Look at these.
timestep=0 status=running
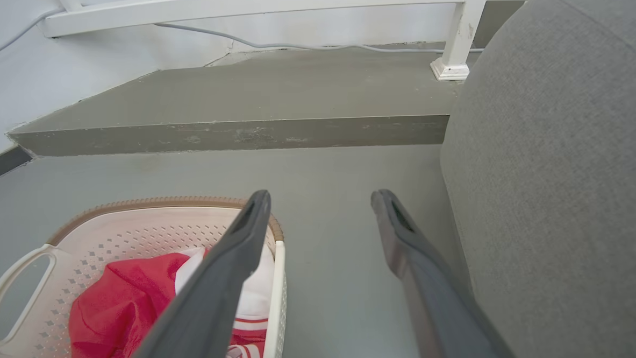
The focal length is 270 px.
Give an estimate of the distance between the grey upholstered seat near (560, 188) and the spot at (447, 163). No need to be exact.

19 centimeters

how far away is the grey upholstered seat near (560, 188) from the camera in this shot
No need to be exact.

16 centimeters

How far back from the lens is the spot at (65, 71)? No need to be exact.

58 centimeters

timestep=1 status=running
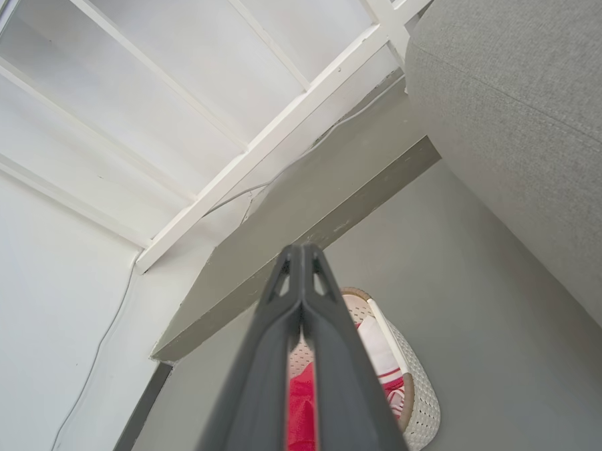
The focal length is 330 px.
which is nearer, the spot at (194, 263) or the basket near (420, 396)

the basket near (420, 396)

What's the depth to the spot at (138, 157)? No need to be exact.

74 centimeters

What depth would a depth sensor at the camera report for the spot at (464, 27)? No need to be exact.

32 centimeters

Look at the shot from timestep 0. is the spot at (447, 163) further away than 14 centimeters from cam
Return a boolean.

true

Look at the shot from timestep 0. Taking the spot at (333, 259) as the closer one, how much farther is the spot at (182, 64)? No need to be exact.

35 centimeters

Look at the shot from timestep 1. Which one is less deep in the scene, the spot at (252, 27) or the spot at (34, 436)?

the spot at (252, 27)

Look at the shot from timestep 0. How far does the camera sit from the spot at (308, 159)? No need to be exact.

54 centimeters

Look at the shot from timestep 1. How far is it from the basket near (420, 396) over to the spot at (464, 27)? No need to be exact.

39 centimeters

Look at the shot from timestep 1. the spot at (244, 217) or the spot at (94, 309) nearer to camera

the spot at (94, 309)

